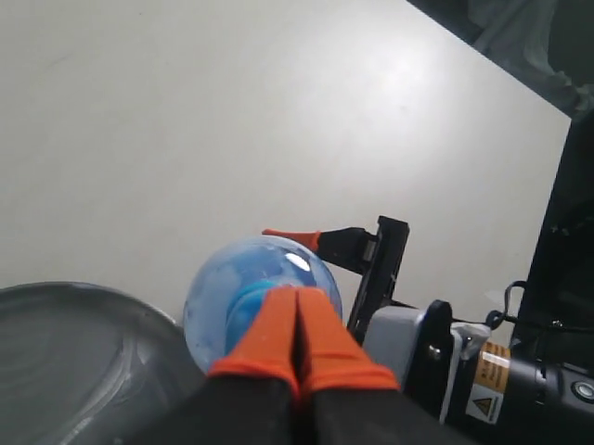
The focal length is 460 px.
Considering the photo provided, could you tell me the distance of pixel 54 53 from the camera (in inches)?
18.80

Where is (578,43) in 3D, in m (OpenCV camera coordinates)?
(0.939, -0.527, 1.530)

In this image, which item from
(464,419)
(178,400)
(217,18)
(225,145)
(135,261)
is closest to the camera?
(464,419)

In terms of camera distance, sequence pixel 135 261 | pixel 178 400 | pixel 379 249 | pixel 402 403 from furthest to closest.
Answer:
1. pixel 135 261
2. pixel 178 400
3. pixel 379 249
4. pixel 402 403

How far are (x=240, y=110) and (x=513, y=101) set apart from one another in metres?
0.441

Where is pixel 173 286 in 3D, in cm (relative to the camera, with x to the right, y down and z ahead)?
(-10.8, 7.5, 40.6)

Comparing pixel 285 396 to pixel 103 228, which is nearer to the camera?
pixel 285 396

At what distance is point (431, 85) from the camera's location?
2.161 feet

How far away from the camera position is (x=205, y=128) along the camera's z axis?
0.496 metres

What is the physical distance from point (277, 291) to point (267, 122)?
0.433 metres

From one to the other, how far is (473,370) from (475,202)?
33.7 centimetres

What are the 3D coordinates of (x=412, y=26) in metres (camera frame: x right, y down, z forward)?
(0.181, -0.272, 0.713)

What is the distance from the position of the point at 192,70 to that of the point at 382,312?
388 mm

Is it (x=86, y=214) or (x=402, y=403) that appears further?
(x=86, y=214)

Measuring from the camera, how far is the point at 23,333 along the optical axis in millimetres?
350

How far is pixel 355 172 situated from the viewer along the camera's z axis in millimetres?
537

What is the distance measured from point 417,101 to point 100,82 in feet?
1.316

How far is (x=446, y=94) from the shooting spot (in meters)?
0.662

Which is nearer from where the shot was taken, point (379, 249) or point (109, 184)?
point (379, 249)

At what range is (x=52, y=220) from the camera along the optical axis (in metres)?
0.398

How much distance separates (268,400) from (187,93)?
0.481 m

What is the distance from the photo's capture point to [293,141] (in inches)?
20.80

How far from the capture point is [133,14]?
0.538m
